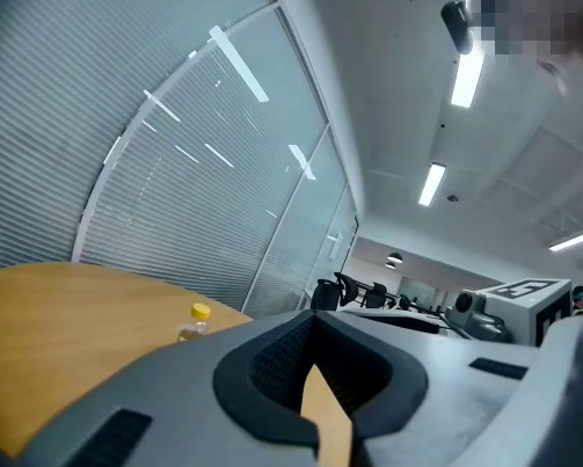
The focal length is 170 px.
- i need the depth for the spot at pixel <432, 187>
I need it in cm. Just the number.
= 210.1
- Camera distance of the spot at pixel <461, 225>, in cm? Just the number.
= 312.0
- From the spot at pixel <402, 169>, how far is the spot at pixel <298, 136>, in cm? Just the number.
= 265.7
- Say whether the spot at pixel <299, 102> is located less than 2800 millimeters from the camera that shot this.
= yep
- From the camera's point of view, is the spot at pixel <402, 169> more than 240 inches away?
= nope
